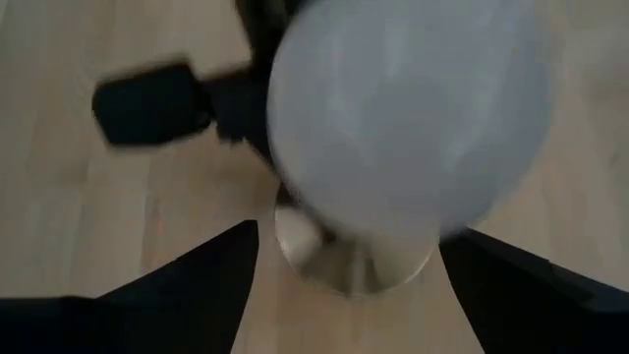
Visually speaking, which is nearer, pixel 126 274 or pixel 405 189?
pixel 405 189

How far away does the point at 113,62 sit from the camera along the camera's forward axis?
0.234m

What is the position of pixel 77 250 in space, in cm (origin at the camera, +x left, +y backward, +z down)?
(15.1, -19.9, 4.5)

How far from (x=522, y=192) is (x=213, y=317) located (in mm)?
206

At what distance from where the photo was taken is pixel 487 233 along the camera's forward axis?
198 millimetres

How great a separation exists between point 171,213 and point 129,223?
27mm

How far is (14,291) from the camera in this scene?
0.193m

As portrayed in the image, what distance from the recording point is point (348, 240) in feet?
0.638

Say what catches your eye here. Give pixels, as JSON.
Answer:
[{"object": "bulb", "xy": [402, 117]}]

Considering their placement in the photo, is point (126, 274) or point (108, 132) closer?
point (108, 132)

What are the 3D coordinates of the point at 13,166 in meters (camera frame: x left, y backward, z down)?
(0.206, -0.214, -0.008)

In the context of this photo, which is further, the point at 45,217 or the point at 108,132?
the point at 45,217

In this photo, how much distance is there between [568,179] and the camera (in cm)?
20.6

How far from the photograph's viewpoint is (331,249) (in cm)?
19.3

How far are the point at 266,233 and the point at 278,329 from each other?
0.185 ft

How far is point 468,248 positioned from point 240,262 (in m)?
0.062

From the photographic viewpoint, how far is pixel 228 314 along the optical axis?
0.259 feet

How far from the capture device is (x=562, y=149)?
21.2 centimetres
